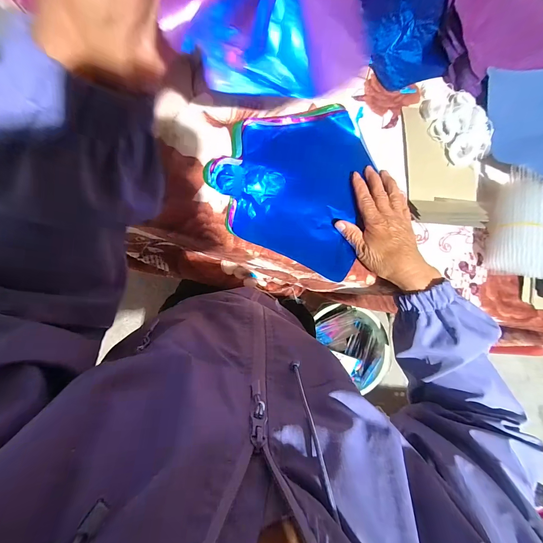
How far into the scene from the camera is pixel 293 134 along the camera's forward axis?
14.71 inches

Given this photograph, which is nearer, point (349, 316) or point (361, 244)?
point (361, 244)

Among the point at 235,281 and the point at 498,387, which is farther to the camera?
the point at 235,281

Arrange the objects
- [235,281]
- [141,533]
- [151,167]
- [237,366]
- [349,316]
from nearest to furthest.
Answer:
[141,533]
[151,167]
[237,366]
[235,281]
[349,316]

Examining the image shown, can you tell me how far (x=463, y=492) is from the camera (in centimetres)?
20.5

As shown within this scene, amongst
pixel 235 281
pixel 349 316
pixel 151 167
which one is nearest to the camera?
pixel 151 167

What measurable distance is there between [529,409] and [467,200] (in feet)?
5.388

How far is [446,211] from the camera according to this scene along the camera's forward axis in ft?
1.326

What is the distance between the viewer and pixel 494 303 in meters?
0.398

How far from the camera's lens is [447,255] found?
0.398 metres

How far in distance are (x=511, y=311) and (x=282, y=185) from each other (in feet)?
1.335

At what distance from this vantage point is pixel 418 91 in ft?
1.363

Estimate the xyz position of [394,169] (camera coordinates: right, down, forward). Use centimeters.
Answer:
(18.7, -15.5, 39.7)

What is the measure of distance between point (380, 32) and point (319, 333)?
73.9cm

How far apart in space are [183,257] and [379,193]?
14.11 inches

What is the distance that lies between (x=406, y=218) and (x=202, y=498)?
37.6cm

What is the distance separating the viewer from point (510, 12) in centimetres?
45.7

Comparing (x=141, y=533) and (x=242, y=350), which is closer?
(x=141, y=533)

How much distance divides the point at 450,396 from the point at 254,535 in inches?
12.09

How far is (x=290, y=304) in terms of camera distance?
57.8 cm

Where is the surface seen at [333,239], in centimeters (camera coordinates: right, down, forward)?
(8.8, -4.5, 37.4)

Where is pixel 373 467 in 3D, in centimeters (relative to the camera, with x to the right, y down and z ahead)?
(7.0, 13.3, 17.8)

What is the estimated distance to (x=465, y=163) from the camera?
0.397 meters
